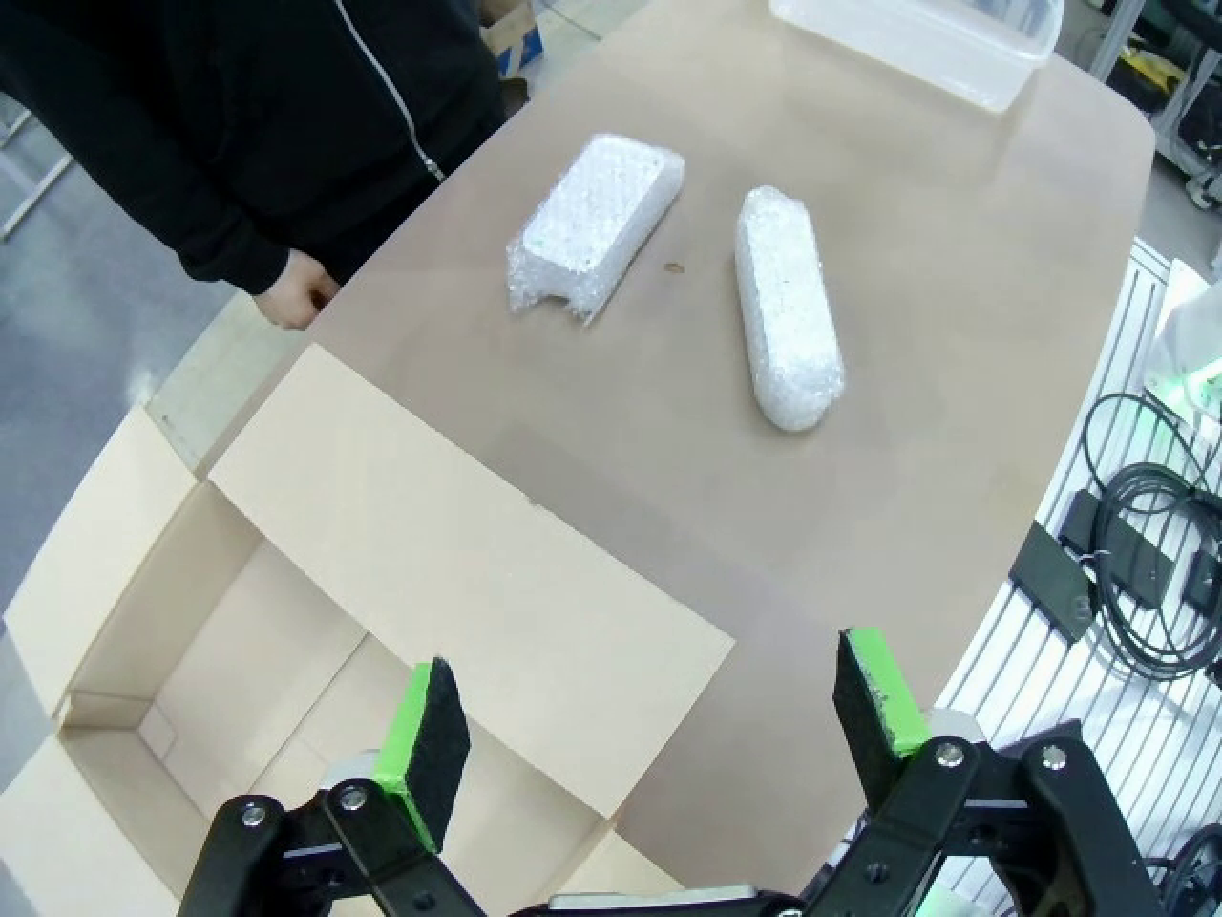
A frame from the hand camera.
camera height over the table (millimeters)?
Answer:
The camera is at 487mm.
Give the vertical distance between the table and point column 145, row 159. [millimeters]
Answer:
It's 159mm up.
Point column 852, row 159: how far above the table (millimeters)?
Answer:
Its height is 0mm.
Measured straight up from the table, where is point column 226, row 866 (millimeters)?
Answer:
Its height is 406mm.
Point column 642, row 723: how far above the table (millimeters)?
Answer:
Its height is 107mm.
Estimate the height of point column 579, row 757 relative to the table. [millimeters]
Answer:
It's 108mm up.
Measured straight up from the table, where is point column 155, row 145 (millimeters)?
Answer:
Its height is 161mm.
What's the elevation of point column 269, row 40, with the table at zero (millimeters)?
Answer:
Its height is 191mm.
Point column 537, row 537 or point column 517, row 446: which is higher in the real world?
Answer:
It's point column 537, row 537.
